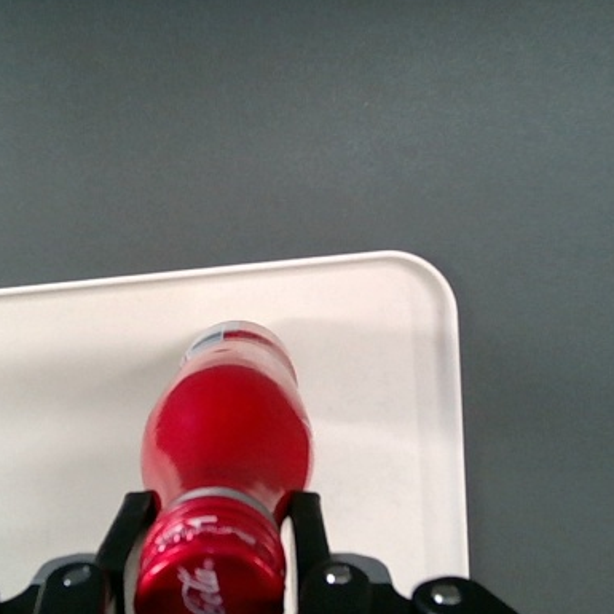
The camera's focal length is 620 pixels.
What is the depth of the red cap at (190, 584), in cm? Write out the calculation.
Actual span ≈ 2.7 cm
Edge pixels: (137, 584), (284, 584)
Apparent span = 284 - 137 = 147 px
Distance = focal length * actual span / apparent span = 620 * 2.7 / 147 = 11.4 cm
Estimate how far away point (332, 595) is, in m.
0.101
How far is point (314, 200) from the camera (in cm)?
30.9
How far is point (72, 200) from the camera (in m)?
0.312
